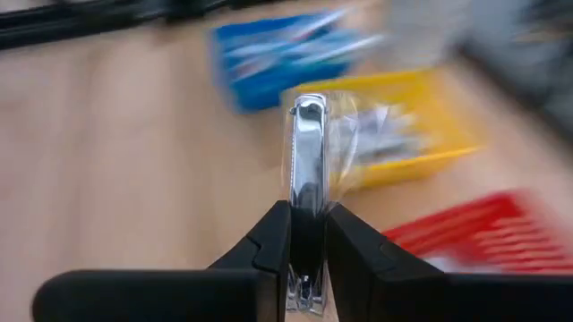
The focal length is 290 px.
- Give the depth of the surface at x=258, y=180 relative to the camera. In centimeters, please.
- 29cm
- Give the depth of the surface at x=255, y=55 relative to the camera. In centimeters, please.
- 33cm
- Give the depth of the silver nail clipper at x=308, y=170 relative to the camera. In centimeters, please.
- 10cm
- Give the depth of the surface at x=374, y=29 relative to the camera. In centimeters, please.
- 44cm
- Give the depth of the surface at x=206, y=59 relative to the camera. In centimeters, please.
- 40cm
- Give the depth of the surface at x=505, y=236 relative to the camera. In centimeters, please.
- 24cm
